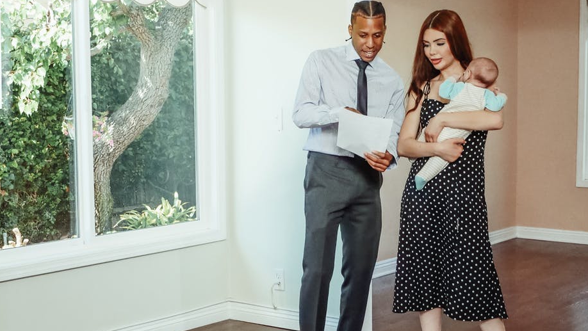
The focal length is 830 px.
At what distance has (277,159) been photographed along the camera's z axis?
4.38 m

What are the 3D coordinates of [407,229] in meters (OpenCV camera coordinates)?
(0.43, 0.24, 3.16)

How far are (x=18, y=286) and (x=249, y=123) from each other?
1474mm

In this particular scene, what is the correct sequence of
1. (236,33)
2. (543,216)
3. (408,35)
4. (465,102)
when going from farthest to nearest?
(543,216), (408,35), (236,33), (465,102)

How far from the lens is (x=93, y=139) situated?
405 cm

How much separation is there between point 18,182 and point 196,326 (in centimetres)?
125

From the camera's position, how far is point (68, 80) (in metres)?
3.95

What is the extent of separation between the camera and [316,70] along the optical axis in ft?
11.2

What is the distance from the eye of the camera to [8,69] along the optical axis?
3.69 metres

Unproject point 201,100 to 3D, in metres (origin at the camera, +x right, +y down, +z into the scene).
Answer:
(-0.50, -0.35, 4.55)

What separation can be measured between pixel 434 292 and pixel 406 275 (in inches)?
4.9

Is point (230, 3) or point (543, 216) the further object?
point (543, 216)

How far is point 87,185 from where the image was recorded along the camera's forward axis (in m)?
4.03

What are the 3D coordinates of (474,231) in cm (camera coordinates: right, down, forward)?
(66, 24, 304)

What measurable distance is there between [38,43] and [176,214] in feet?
3.90

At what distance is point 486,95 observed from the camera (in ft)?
9.76

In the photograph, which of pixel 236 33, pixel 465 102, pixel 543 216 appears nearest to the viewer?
pixel 465 102

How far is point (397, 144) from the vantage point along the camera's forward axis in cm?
329

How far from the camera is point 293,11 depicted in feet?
14.1

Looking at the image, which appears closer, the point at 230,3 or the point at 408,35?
the point at 230,3

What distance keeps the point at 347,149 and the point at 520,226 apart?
4.48 metres

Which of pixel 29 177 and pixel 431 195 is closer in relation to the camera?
pixel 431 195

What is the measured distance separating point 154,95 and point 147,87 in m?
0.06
